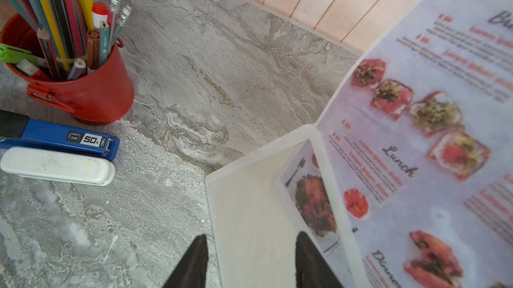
Input: In the camera's view, which way would the blue stapler located at [4, 129] need to slide to line up with the red pencil cup located at [97, 97]: right or left?
Output: right
Input: Would moving the blue stapler located at [4, 129] a bit to the right, as the camera sees it, bring it sideways closer to the red pencil cup located at [97, 97]?
Output: yes
